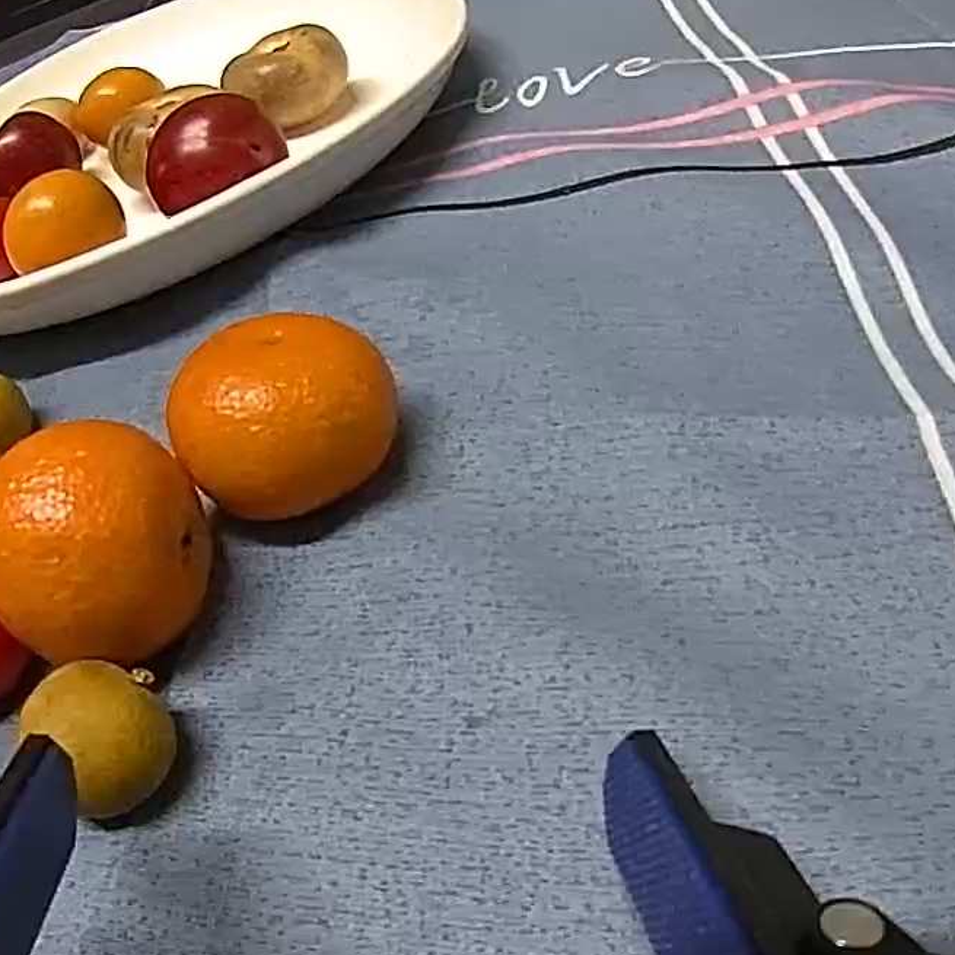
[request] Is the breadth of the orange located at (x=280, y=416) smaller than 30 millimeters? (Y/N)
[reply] N
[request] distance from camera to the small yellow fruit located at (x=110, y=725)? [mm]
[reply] 135 millimeters
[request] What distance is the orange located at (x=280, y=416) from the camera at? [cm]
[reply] 15.8 centimeters
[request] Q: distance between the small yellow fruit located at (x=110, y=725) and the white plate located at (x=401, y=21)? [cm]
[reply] 28.5 centimeters
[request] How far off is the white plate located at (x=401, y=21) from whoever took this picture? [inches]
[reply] 12.0 inches
